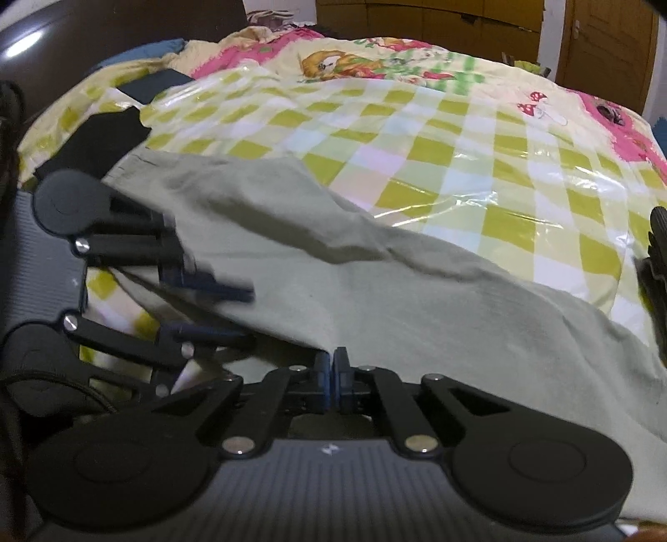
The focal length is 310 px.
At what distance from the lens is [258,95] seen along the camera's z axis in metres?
0.517

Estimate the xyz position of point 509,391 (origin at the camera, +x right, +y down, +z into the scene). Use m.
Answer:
(0.111, 0.070, 0.159)

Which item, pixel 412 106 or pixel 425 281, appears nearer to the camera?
pixel 425 281

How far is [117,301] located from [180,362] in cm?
15.1

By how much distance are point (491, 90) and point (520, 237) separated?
1.745 feet

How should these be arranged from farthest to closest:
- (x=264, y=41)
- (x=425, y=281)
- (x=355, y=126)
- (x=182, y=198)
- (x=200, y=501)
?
(x=264, y=41) > (x=355, y=126) > (x=182, y=198) > (x=425, y=281) > (x=200, y=501)

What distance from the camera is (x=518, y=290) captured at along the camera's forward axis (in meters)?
0.189

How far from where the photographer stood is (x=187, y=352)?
144 mm

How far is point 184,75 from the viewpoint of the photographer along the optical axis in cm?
80.2

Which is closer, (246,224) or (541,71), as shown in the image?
(246,224)

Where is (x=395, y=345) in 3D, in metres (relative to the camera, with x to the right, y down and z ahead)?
(0.038, 0.040, 0.176)

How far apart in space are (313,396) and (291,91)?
0.681 meters

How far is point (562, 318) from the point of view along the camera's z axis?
0.569 ft

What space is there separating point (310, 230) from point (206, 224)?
0.111m

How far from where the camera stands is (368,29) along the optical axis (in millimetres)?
1795

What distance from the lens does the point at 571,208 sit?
28.5 cm

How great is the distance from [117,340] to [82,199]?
3.10 inches

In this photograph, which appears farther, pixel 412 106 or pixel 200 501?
pixel 412 106

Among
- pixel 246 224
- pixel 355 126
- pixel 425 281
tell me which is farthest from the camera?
pixel 355 126

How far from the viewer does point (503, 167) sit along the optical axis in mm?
345

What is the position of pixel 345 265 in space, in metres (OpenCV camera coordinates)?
(0.012, -0.009, 0.236)

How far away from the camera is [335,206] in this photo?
0.896ft

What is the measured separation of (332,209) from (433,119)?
1.089 feet
